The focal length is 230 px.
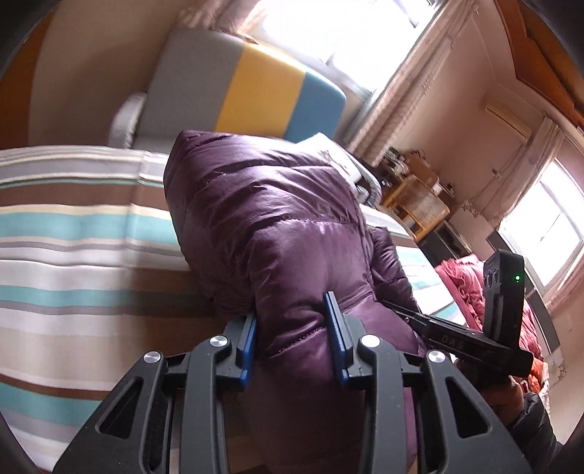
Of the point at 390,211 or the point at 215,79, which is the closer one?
the point at 215,79

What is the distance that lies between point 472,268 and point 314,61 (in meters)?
1.628

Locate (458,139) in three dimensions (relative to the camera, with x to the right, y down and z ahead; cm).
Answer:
(217.3, -136.1, 206.5)

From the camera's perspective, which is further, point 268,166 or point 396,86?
point 396,86

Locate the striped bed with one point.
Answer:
(73,248)

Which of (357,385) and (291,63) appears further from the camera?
(291,63)

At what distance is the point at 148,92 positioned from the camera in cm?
60.6

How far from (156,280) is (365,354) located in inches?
6.55

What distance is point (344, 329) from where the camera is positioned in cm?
8.3

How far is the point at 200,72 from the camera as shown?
67.0cm

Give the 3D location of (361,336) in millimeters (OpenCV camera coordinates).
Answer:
(26, 34, 76)

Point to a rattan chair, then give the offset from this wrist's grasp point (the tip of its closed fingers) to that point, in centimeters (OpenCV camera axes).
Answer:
(420, 204), offset (98.2, -33.6, 135.7)

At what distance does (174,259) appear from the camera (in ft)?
0.620

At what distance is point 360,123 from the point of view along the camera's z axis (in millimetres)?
1434

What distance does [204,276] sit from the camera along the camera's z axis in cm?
13.3

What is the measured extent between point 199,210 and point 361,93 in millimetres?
1773

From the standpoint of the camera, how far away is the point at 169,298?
0.158 m

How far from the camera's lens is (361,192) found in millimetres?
1046

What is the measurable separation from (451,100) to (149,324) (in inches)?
113.58
